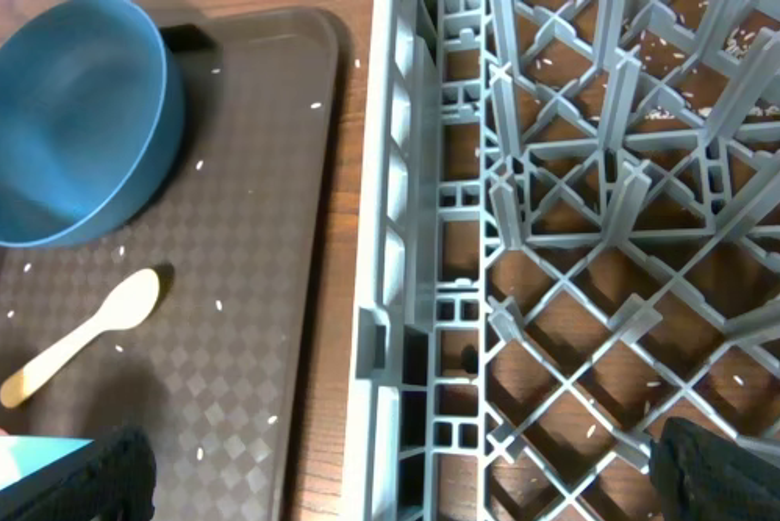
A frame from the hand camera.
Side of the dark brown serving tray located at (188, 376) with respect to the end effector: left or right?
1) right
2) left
2
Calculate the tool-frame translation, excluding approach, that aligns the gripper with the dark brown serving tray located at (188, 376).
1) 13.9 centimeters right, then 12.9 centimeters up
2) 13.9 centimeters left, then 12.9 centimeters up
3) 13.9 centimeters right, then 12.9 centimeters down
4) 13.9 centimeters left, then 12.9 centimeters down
4
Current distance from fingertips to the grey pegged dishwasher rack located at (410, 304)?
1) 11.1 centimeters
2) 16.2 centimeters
2
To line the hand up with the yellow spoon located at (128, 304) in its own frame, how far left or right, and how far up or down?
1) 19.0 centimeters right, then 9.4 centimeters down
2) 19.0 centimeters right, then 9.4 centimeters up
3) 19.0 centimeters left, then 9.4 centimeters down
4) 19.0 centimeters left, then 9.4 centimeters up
3
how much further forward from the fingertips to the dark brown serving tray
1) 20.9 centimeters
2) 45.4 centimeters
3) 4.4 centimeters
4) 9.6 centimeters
1
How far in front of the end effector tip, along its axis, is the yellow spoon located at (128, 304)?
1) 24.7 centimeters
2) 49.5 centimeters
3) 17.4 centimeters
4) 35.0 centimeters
1
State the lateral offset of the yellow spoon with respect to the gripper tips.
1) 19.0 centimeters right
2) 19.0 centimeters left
2
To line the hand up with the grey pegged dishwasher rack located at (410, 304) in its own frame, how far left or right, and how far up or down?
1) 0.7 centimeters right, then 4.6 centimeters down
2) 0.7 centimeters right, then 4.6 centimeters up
1
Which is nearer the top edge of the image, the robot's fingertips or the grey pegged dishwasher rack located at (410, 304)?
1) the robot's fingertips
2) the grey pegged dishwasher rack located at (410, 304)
2
